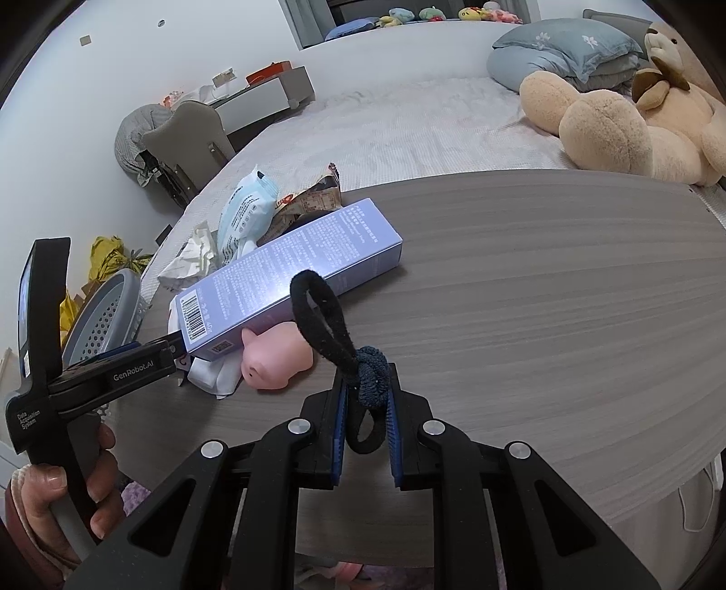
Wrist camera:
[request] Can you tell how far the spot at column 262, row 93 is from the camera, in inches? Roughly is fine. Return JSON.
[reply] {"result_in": 39}
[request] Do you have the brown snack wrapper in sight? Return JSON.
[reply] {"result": true}
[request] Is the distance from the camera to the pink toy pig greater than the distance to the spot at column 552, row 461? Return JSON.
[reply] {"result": true}
